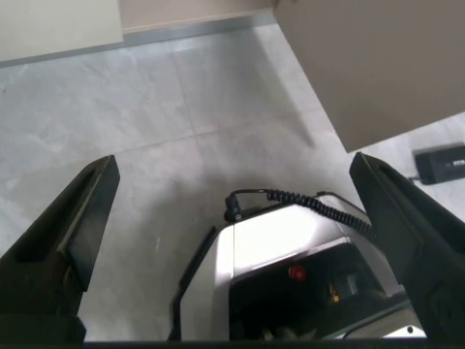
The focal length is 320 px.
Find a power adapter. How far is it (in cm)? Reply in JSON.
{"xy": [449, 161], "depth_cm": 87.2}
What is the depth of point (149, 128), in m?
0.766
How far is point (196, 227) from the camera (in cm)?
75.9
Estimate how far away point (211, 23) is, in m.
0.703
